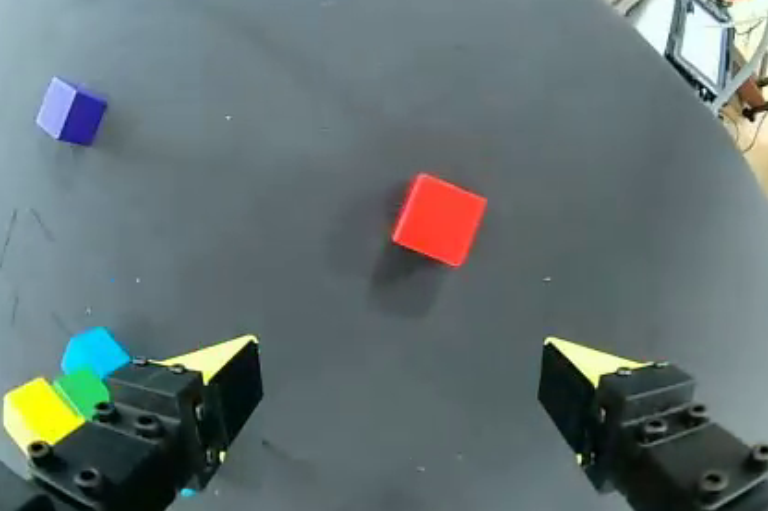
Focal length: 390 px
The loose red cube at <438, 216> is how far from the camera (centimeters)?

15.7 centimeters

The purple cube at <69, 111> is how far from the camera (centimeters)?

15.3 centimeters

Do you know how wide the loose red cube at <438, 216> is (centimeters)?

3.2 centimeters

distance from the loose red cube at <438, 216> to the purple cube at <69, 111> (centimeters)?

20.6 centimeters

